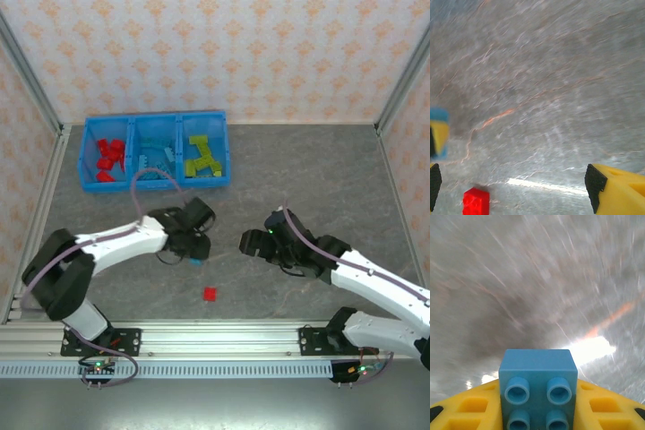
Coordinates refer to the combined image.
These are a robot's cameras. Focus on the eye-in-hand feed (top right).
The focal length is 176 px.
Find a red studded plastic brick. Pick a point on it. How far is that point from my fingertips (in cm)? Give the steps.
Where the fingertips would meet: at (512, 171), depth ≈ 9.3 cm
Red studded plastic brick: at (475, 201), depth ≈ 23.3 cm
Forward = object depth - fingertip depth = 23.3 - 9.3 = 14.0 cm
Right of the fingertips ≈ -4.9 cm
Down from the fingertips ≈ 9.3 cm
Total distance = √(forward² + right² + down²) = √(14.0² + (-4.9)² + 9.3²) = 17.5 cm
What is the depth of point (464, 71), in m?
0.271
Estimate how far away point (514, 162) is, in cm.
22.6
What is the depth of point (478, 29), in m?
0.259
